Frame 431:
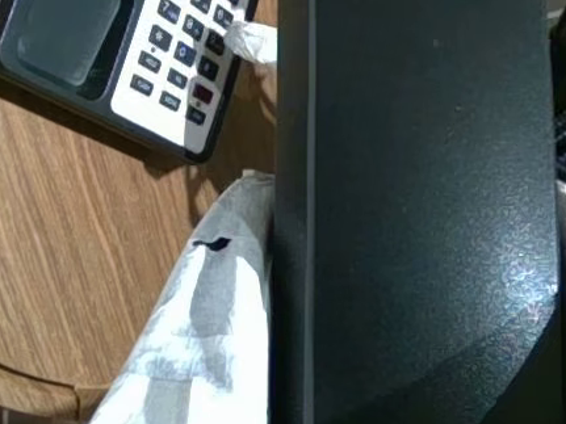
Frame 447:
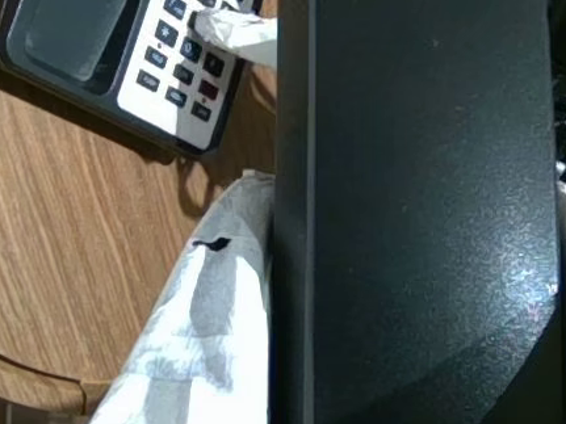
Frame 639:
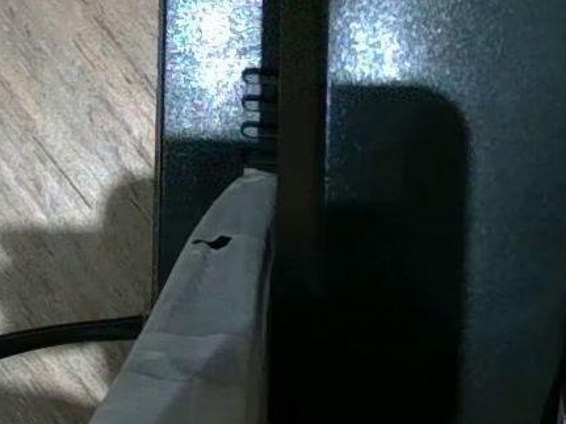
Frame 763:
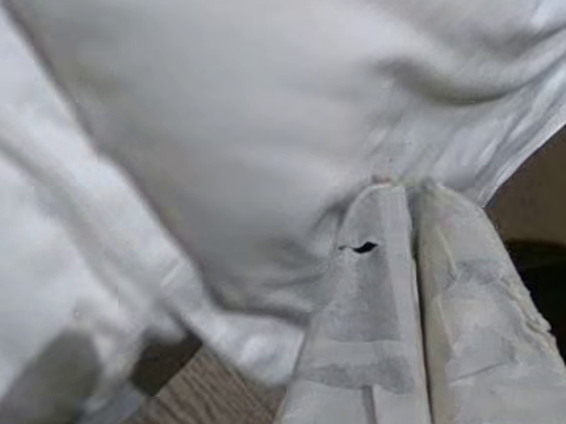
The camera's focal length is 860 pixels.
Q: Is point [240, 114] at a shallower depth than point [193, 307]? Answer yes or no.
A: yes
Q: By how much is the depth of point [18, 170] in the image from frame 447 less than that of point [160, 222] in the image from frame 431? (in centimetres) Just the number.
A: 8.6
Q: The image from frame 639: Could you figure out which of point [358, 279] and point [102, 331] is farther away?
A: point [102, 331]
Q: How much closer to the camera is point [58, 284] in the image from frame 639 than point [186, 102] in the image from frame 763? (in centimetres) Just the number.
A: 10.0
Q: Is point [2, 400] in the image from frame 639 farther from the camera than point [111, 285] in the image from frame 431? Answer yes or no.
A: no
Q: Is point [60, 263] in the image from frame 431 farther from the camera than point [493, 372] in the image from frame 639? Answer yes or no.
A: yes
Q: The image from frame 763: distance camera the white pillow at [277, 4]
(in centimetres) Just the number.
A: 26.9
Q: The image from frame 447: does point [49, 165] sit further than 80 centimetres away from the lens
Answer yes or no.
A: no
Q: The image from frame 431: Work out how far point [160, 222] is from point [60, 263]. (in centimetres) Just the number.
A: 7.9
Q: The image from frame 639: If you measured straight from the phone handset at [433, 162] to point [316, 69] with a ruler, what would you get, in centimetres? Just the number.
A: 1.6
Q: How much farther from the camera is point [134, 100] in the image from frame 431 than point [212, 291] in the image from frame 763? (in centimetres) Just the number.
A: 10.9
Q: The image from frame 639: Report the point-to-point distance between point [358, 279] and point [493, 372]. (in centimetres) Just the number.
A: 1.8
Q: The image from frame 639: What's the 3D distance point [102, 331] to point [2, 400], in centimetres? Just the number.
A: 3.3
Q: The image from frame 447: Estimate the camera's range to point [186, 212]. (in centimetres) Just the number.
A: 51.4
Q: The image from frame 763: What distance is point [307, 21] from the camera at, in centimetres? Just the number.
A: 27.1
